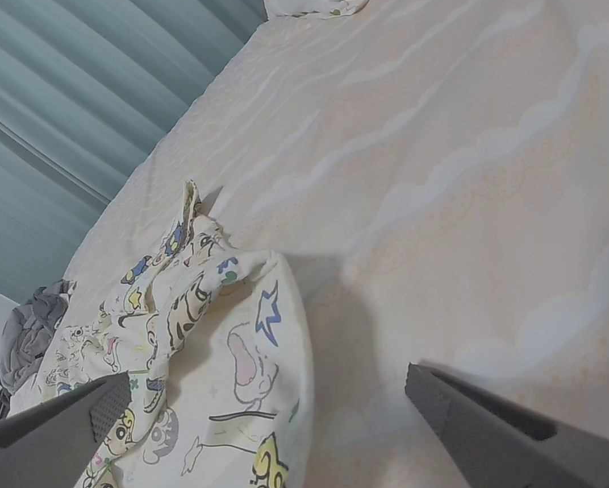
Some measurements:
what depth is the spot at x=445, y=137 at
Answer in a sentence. The spot at x=445, y=137 has a depth from the camera of 14.0 centimetres.
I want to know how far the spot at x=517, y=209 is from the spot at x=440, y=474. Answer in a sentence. From the spot at x=517, y=209 to the spot at x=440, y=474 it is 9.3 centimetres.
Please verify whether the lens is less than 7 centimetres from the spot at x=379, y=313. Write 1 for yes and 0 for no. 0
